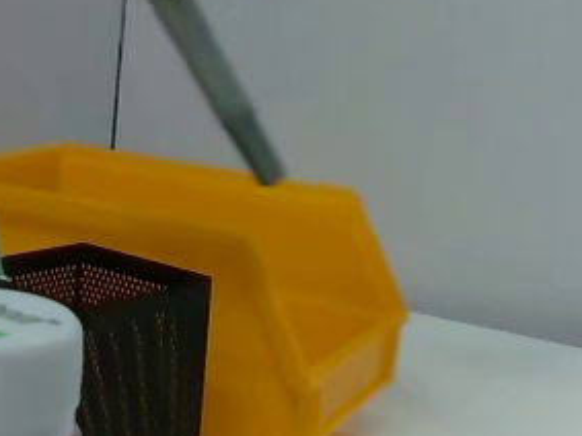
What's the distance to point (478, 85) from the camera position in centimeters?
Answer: About 87.5 cm.
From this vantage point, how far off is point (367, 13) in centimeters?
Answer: About 88.9 cm.
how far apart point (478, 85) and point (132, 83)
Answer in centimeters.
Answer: About 26.1 cm.
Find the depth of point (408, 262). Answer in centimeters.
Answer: About 91.3 cm.
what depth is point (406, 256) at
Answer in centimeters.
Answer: About 91.3 cm.
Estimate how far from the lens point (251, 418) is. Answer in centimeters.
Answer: About 54.3 cm.
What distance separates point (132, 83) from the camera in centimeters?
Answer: About 95.0 cm.
